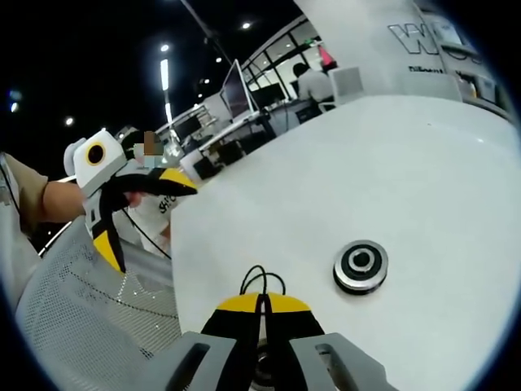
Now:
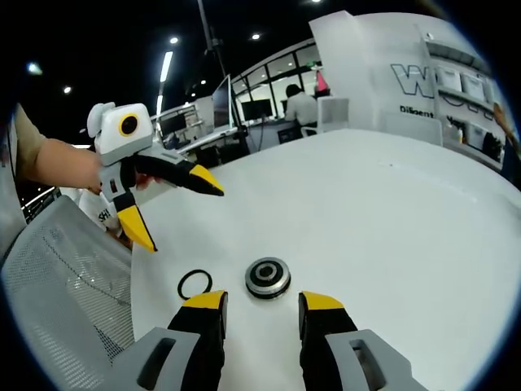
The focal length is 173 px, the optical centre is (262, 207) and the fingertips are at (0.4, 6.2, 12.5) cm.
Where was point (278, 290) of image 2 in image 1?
[376, 285]
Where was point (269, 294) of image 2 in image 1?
[365, 289]
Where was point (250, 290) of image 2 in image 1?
[339, 284]
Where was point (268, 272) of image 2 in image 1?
[364, 261]
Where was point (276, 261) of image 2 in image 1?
[372, 246]
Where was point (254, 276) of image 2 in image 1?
[346, 266]
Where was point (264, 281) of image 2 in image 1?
[360, 272]
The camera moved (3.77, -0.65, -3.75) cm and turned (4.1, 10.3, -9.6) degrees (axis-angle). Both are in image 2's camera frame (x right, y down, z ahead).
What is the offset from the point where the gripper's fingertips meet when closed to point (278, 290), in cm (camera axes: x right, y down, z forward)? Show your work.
Match in image 1: (376, 285)
Lens distortion: too large to triangulate
Depth by eye: about 13.8 cm
Right of the camera: about 1.4 cm
Down from the camera: about 7.3 cm
From the fingertips = (right, down, depth) - fingertips = (1.4, 7.3, 13.8) - (0.4, 6.2, 12.5) = (1.0, 1.1, 1.3) cm
Would the fingertips close on that exact spot? maybe
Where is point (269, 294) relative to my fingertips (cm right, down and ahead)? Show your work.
Match in image 1: (365, 289)
Lens distortion: too large to triangulate
Depth by eye: about 13.8 cm
Right of the camera: about 0.6 cm
Down from the camera: about 7.6 cm
From the fingertips = (right, down, depth) - fingertips = (0.6, 7.6, 13.8) - (0.4, 6.2, 12.5) = (0.2, 1.4, 1.3) cm
Would the fingertips close on that exact spot? maybe
